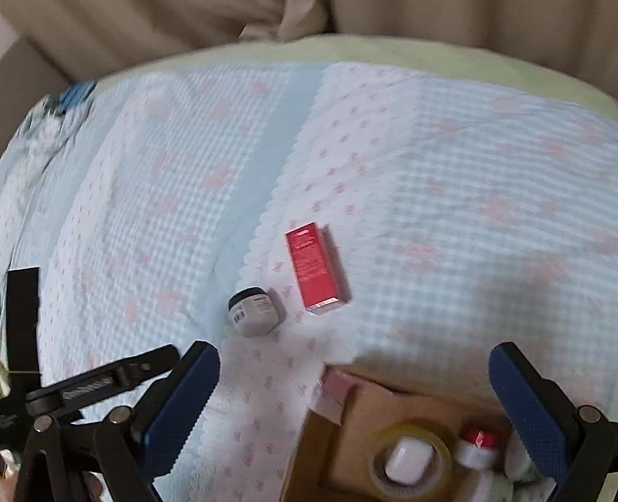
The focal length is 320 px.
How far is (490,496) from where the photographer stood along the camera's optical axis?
19.6cm

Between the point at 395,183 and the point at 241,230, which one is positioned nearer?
the point at 395,183

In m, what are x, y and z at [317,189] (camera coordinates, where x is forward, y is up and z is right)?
(0.427, 0.084, 0.011)

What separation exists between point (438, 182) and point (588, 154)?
0.246 m

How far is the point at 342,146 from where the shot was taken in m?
0.438

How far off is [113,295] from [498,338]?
0.593 meters

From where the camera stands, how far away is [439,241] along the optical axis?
1.153ft

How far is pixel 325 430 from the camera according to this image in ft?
0.948

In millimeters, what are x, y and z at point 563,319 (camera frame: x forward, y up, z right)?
(272, -78, 286)

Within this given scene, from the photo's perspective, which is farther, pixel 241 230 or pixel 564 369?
pixel 241 230

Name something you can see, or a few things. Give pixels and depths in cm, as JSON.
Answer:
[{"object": "red-lidded jar", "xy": [477, 443], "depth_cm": 23.4}, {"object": "red carton", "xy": [316, 266], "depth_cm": 35.6}, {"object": "black lid", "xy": [246, 294], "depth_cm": 36.3}, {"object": "cardboard box", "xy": [323, 466], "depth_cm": 29.9}, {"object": "tape roll", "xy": [444, 478], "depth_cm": 23.9}]

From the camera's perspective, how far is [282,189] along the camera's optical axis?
446 millimetres

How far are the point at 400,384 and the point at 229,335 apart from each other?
243 millimetres

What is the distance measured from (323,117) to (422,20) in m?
0.329

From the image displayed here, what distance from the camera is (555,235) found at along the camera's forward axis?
0.302 m

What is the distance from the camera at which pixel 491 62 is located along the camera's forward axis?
16.29 inches

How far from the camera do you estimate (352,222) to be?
0.395m

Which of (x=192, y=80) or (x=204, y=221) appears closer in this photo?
(x=204, y=221)
